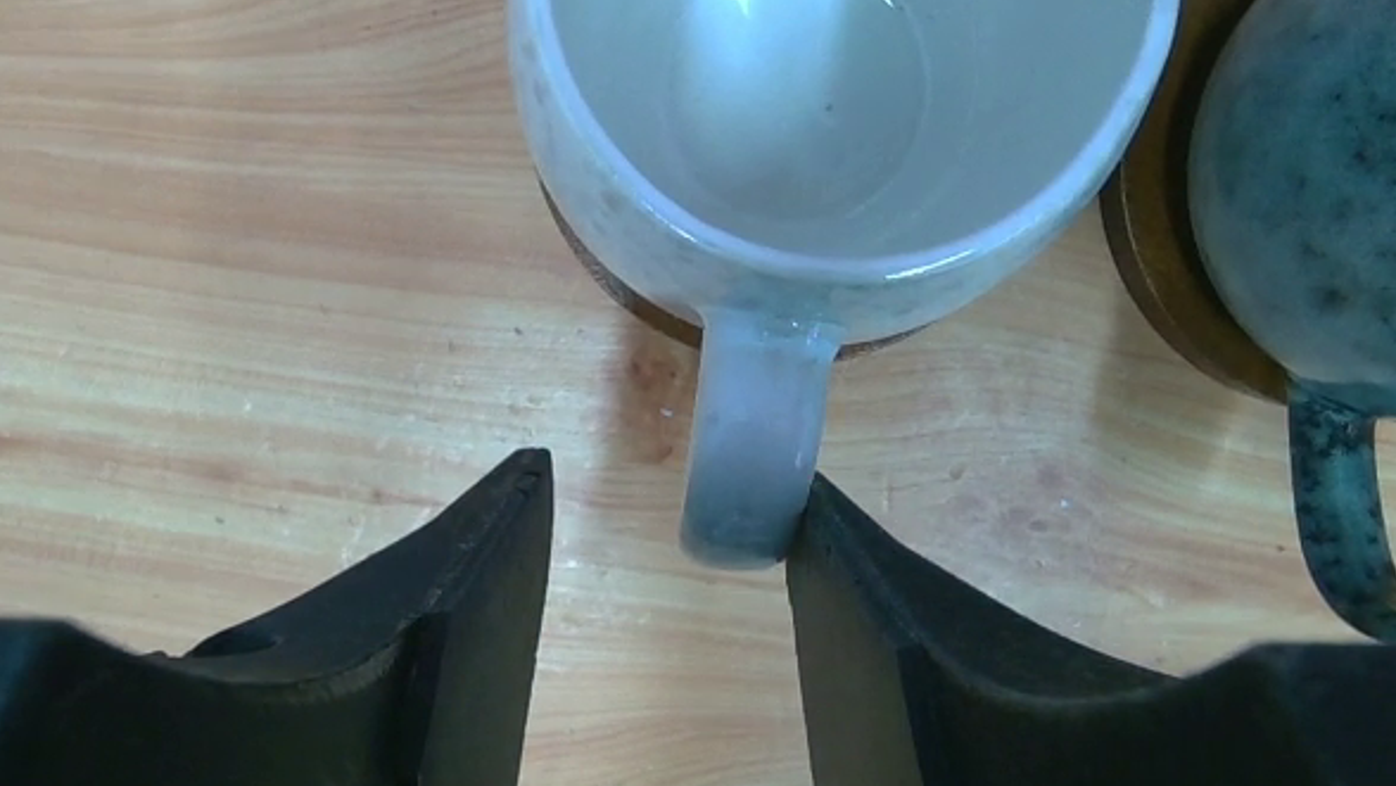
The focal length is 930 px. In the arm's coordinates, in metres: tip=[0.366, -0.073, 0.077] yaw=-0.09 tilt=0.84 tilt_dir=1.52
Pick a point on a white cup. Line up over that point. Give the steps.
White cup: pixel (841, 39)
Spot straight below the gripper: (680, 441)
Offset right in the picture ≈ 0.030 m
Offset up in the picture ≈ 0.082 m
Picture right, in the arm's axes = (cos(yaw), sin(yaw)) = (cos(-0.09), sin(-0.09)) = (0.996, -0.090)
Picture up, in the arm's axes = (-sin(yaw), cos(yaw)) = (0.090, 0.996)
Move = offset right × picture right + offset up × picture up = 0.030 × (0.996, -0.090) + 0.082 × (0.090, 0.996) = (0.037, 0.079) m
Goal = tip + move = (0.366, -0.073) + (0.037, 0.079) = (0.403, 0.006) m
Distance to move = √(0.037² + 0.079²) = 0.087 m
Already lined up (within 0.02 m)? 0.087 ≥ 0.02, so no
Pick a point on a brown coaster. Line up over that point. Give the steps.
Brown coaster: pixel (1143, 205)
Spot straight below the gripper: (680, 441)
Offset right in the picture ≈ 0.096 m
Offset up in the picture ≈ 0.054 m
Picture right, in the arm's axes = (cos(yaw), sin(yaw)) = (cos(-0.09), sin(-0.09)) = (0.996, -0.090)
Picture up, in the arm's axes = (-sin(yaw), cos(yaw)) = (0.090, 0.996)
Move = offset right × picture right + offset up × picture up = 0.096 × (0.996, -0.090) + 0.054 × (0.090, 0.996) = (0.100, 0.045) m
Goal = tip + move = (0.366, -0.073) + (0.100, 0.045) = (0.466, -0.028) m
Distance to move = √(0.100² + 0.045²) = 0.110 m
Already lined up (within 0.02 m)? 0.110 ≥ 0.02, so no
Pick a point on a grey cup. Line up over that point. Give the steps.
Grey cup: pixel (1302, 157)
Spot straight below the gripper: (680, 441)
Offset right in the picture ≈ 0.095 m
Offset up in the picture ≈ 0.053 m
Picture right, in the arm's axes = (cos(yaw), sin(yaw)) = (cos(-0.09), sin(-0.09)) = (0.996, -0.090)
Picture up, in the arm's axes = (-sin(yaw), cos(yaw)) = (0.090, 0.996)
Move = offset right × picture right + offset up × picture up = 0.095 × (0.996, -0.090) + 0.053 × (0.090, 0.996) = (0.099, 0.044) m
Goal = tip + move = (0.366, -0.073) + (0.099, 0.044) = (0.465, -0.029) m
Distance to move = √(0.099² + 0.044²) = 0.108 m
Already lined up (within 0.02 m)? 0.108 ≥ 0.02, so no
